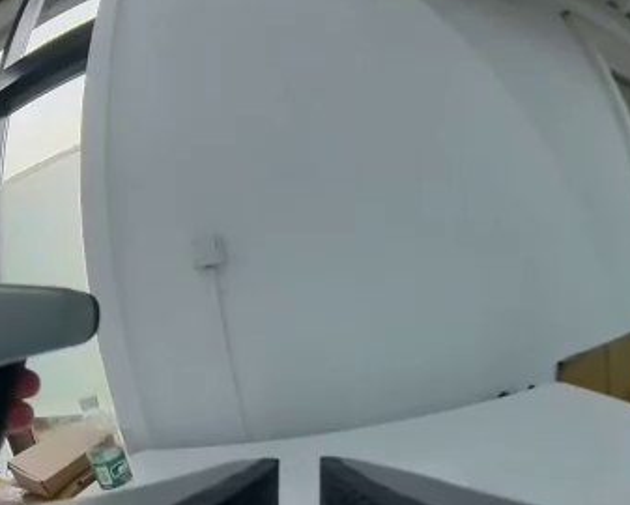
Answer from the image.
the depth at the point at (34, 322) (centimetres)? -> Around 7.5 centimetres.
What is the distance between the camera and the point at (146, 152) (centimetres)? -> Approximately 75.0 centimetres.
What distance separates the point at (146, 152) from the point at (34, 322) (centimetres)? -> Around 84.0 centimetres.
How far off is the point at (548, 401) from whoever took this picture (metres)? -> That's 0.491 metres.
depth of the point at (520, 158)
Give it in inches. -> I'd say 34.1 inches.
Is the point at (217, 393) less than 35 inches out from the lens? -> yes
